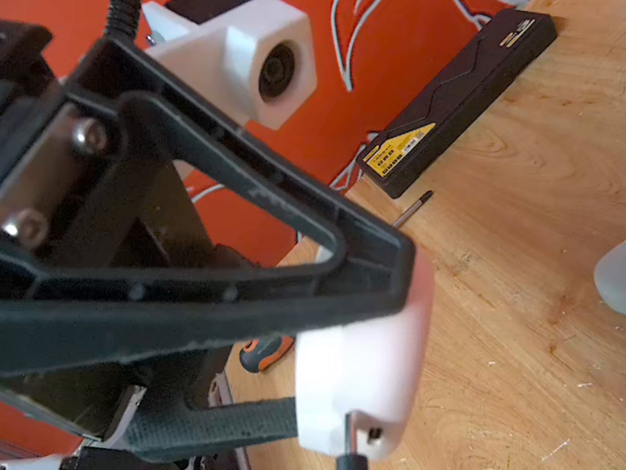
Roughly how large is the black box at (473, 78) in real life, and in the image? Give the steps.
True span ≈ 25.2 cm
Opposite edges: (373, 180), (537, 14)
Span in pixels = √((537 - 373)² + (180 - 14)²) = 233 px
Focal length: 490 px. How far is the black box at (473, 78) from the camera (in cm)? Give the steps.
Distance = focal length · true span / span in pixels = 490 · 25.2 / 233 = 53.0 cm
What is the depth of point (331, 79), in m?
0.606
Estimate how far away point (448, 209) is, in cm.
49.0
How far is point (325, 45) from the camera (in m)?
0.586
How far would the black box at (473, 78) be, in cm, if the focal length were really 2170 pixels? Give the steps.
Distance = focal length · true span / span in pixels = 2170 · 25.2 / 233 = 234.7 cm
